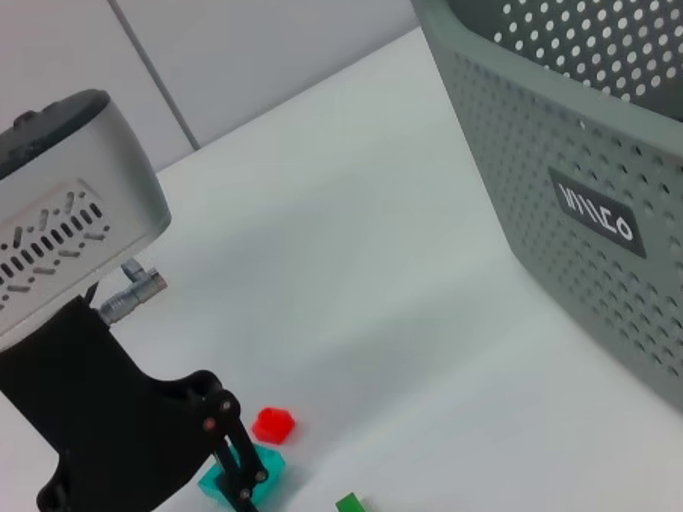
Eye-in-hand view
<question>Which is closer: the surface at column 499, row 178, the surface at column 141, row 98?
A. the surface at column 141, row 98 B. the surface at column 499, row 178</question>
<answer>B</answer>
<question>Looking at this photo, what's the depth of the surface at column 481, row 163?
A. 799 mm B. 441 mm</question>
<answer>B</answer>
<question>the surface at column 561, row 390 or the surface at column 364, row 32 nearer to camera
A. the surface at column 561, row 390 B. the surface at column 364, row 32</question>
<answer>A</answer>
<question>What is the Euclidean distance between the surface at column 364, row 32 and the surface at column 337, row 222?
A. 174 mm B. 286 mm</question>
<answer>B</answer>
<question>Does the surface at column 337, row 222 fall at a range of less than 1000 mm from the camera?
A. No B. Yes</question>
<answer>B</answer>
<question>How far back from the lens is the surface at column 608, row 376?
A. 629 mm B. 398 mm C. 993 mm</question>
<answer>B</answer>
